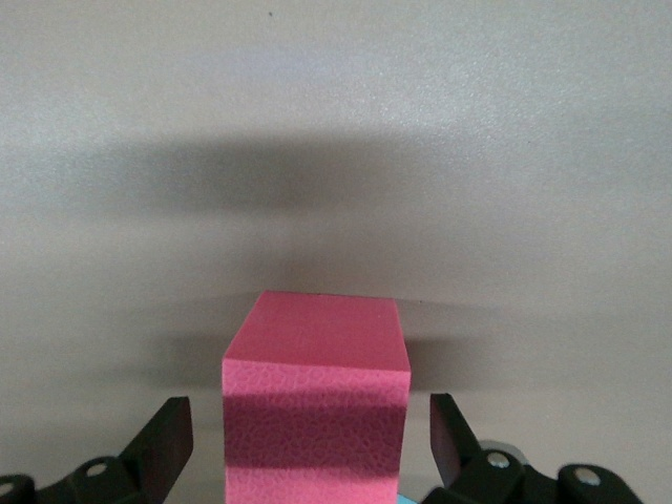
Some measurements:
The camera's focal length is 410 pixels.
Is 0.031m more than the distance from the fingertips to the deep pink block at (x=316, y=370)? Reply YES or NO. NO
